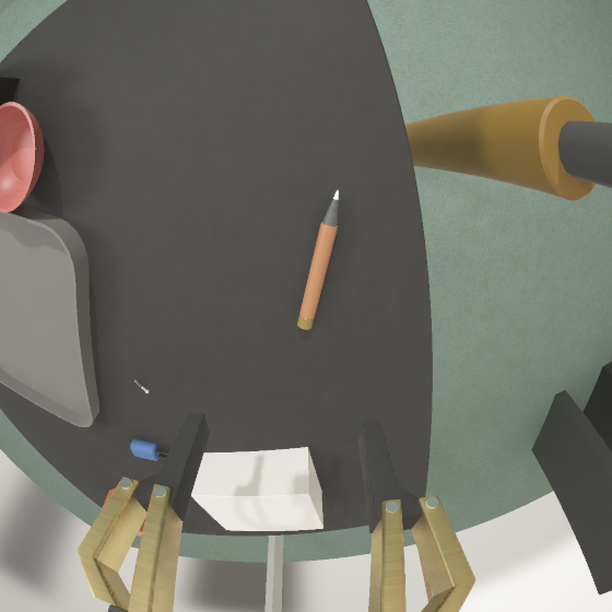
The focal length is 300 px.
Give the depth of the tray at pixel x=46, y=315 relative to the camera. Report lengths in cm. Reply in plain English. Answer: About 23.5 cm.
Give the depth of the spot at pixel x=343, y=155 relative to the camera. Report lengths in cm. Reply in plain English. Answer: About 18.3 cm.
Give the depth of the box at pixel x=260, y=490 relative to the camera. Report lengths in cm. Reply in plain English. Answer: About 27.8 cm.
